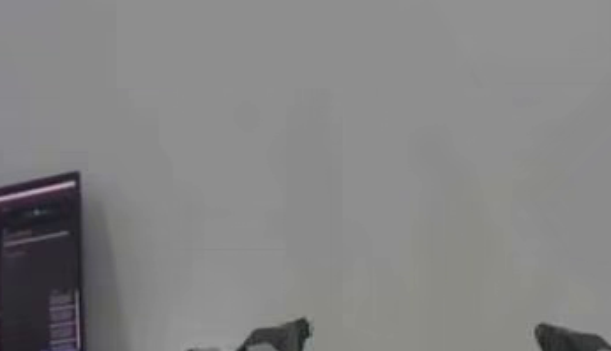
<question>Measure how far the spot at (401, 286) and the spot at (438, 59) are from each other. Measure in inches. Tell me briefly.</question>
<answer>My estimate is 10.6 in.</answer>
<question>hey which is further back, the spot at (189, 46) or the spot at (377, 323)
Tell me briefly.</question>
<answer>Farther: the spot at (189, 46)</answer>
<question>Which one is less deep in the scene, the spot at (117, 71) or the spot at (438, 59)? Tell me briefly.</question>
<answer>The spot at (438, 59) sits closer.</answer>
<question>is the spot at (484, 18) behind the spot at (78, 244) depth-wise
Reply YES or NO.</question>
<answer>NO</answer>
<question>I want to know how far the spot at (401, 286) is from the camera. Measure in inches. Tell me briefly.</question>
<answer>It's roughly 26.3 in from the lens.</answer>
<question>I'd like to know the distance between the spot at (117, 71) and the spot at (484, 18). Measure in inches. Tell me briefly.</question>
<answer>~19.2 in</answer>
